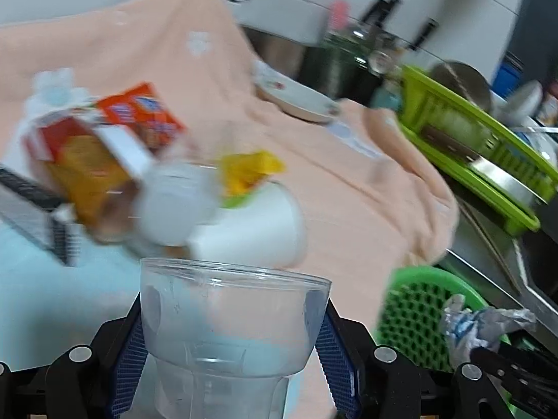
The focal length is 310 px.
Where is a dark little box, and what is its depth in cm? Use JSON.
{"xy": [28, 210], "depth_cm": 21.1}
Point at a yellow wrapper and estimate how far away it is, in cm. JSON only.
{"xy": [246, 169], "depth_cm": 30.8}
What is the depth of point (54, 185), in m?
0.23
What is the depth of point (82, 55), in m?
0.39
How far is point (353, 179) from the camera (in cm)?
40.1
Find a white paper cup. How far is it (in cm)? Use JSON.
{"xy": [256, 225], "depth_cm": 22.2}
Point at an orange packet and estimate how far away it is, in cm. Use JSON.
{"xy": [140, 118], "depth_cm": 31.9}
